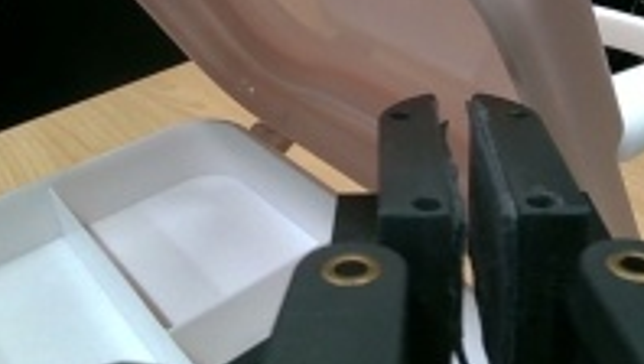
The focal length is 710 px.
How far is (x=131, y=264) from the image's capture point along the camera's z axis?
0.286m

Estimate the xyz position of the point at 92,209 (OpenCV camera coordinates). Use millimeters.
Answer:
(-93, 10, 305)

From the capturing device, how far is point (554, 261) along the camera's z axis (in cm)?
7.5

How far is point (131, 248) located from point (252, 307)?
0.257 feet

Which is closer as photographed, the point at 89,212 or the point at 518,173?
the point at 518,173

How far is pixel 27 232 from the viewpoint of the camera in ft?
0.963

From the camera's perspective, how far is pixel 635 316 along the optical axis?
0.060m

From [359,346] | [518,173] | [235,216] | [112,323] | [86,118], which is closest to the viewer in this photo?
[359,346]

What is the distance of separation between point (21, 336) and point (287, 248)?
3.80 inches

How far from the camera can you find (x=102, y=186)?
0.306 metres

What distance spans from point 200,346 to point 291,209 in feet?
0.263

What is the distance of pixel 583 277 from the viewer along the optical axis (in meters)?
0.066

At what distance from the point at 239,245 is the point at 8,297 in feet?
0.278

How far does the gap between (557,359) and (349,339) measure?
31mm

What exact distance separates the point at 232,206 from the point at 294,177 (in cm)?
3.5

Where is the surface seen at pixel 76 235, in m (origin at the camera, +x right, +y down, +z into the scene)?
(-0.092, 0.019, 0.282)

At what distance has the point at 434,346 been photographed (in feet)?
0.262

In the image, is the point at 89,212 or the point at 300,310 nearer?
the point at 300,310

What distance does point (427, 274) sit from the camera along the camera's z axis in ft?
0.255

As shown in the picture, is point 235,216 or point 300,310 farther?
point 235,216

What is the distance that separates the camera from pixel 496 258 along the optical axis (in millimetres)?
80

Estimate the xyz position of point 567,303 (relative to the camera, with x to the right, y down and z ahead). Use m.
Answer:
(0.026, 0.013, 0.073)

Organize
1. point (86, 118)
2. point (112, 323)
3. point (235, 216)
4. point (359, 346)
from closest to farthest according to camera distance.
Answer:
point (359, 346)
point (112, 323)
point (235, 216)
point (86, 118)
